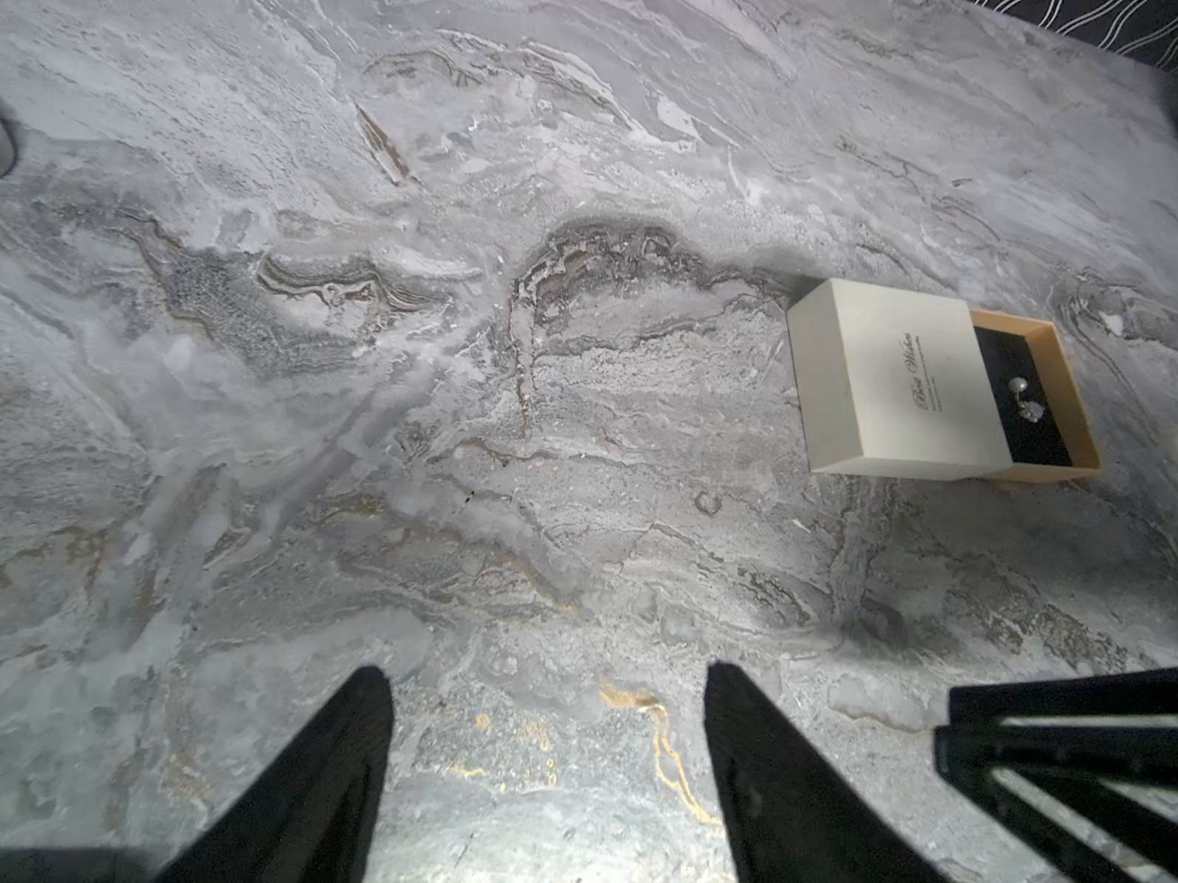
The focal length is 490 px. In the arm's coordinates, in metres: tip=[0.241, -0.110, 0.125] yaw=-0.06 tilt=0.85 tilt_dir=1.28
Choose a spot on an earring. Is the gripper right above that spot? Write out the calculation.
Earring: pixel (1028, 409)
Spot straight below the gripper: (477, 651)
Offset right in the picture ≈ 0.308 m
Offset up in the picture ≈ 0.116 m
Picture right, in the arm's axes = (cos(yaw), sin(yaw)) = (cos(-0.06), sin(-0.06)) = (0.998, -0.060)
Picture up, in the arm's axes = (-sin(yaw), cos(yaw)) = (0.060, 0.998)
Move = offset right × picture right + offset up × picture up = 0.308 × (0.998, -0.060) + 0.116 × (0.060, 0.998) = (0.314, 0.097) m
Goal = tip + move = (0.241, -0.110) + (0.314, 0.097) = (0.555, -0.013) m
Distance to move = √(0.314² + 0.097²) = 0.329 m
Lined up (within 0.02 m)? 0.329 ≥ 0.02, so no
